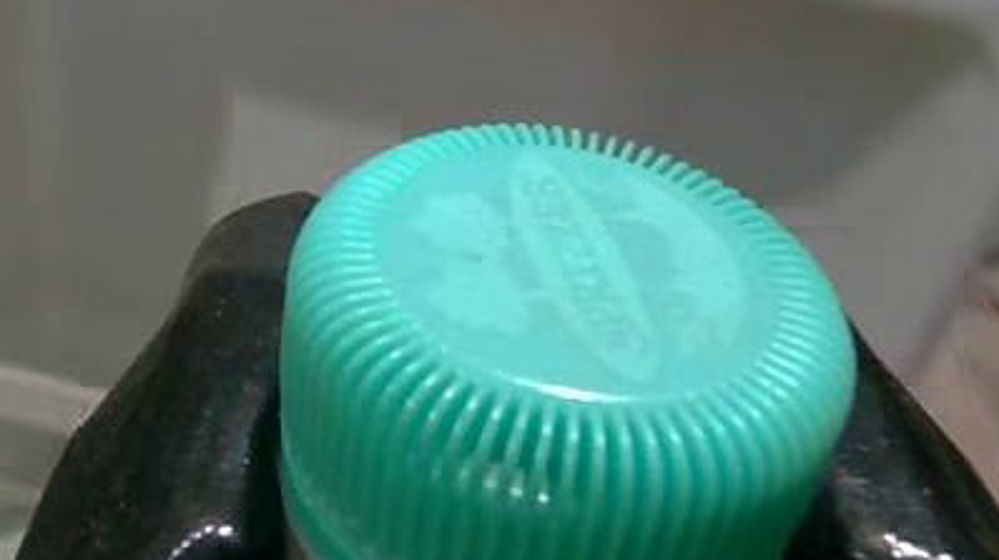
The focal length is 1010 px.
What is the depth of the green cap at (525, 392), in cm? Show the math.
Physical size ≈ 3.3 cm
Edge pixels: (290, 288), (802, 516)
Size in the image = sqrt((802 - 290)^2 + (516 - 288)^2) = 560 px
Distance = focal length * physical size / size in the image = 1010 * 3.3 / 560 = 6.0 cm
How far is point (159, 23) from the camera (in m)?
0.360
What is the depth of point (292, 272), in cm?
6.4
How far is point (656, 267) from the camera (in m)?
0.064
